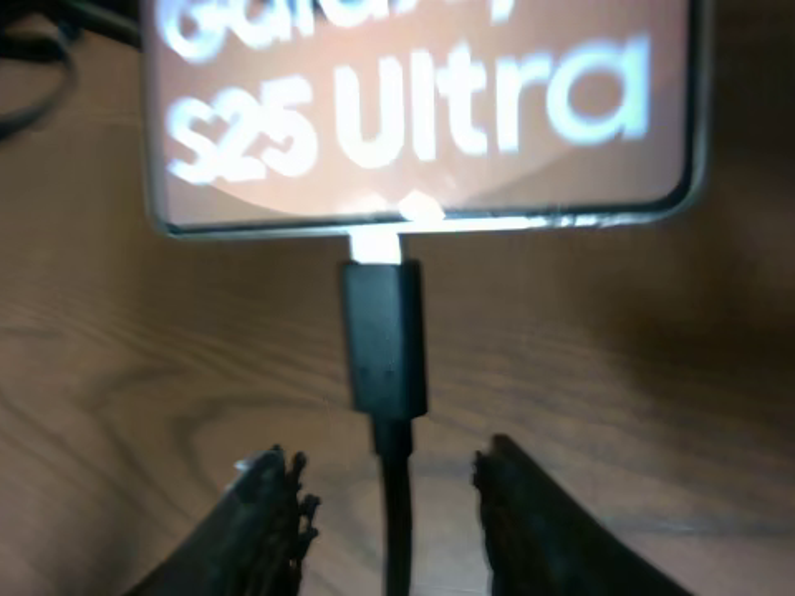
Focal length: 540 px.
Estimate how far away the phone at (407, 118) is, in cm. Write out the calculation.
Actual span ≈ 7.1 cm
Edge pixels: (146, 118), (703, 118)
Span in pixels = 703 - 146 = 557 px
Depth = focal length * actual span / span in pixels = 540 * 7.1 / 557 = 6.9 cm
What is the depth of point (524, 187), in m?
0.06
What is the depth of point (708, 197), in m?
0.21
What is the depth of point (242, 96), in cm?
7.2
